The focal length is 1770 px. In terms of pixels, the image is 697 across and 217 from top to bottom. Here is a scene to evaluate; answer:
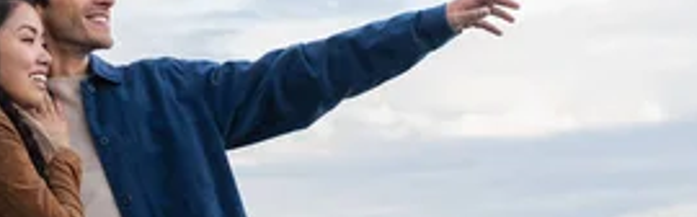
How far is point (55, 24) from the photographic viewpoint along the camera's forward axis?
3852mm

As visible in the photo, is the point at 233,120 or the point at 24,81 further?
the point at 233,120

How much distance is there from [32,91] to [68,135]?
31 cm

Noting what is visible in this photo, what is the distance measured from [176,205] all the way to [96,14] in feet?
1.51

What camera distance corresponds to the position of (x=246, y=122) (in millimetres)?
3973

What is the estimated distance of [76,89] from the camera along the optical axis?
12.8 feet

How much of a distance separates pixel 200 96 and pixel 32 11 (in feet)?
2.10

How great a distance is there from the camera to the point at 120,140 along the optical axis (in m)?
3.82

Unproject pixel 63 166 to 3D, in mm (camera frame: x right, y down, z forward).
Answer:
(-526, 108, 3236)

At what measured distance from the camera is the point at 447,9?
152 inches

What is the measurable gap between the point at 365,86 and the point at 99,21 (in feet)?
2.00

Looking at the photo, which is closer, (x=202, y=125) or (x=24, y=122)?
(x=24, y=122)

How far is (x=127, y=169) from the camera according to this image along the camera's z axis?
12.4ft

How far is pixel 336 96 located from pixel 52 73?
0.64 m

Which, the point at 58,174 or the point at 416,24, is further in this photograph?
the point at 416,24

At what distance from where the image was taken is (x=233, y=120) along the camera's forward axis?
3.98 metres

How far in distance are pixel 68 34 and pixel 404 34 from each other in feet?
2.41

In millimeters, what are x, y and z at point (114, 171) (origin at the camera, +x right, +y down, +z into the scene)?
(-502, 137, 3780)

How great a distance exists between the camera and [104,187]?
3.77 metres

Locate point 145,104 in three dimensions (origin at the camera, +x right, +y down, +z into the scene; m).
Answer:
(-0.45, -0.01, 3.90)

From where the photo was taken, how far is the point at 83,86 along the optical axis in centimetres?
390
